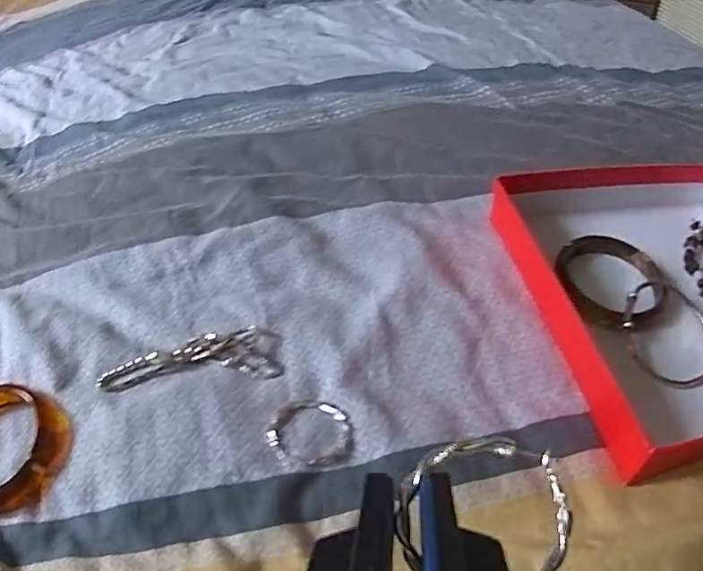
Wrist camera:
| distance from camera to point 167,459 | 24.5 centimeters |
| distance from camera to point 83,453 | 24.7 centimeters |
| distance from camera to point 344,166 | 42.3 centimeters |
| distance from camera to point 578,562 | 20.2 centimeters |
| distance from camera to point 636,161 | 42.6 centimeters |
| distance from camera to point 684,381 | 26.7 centimeters |
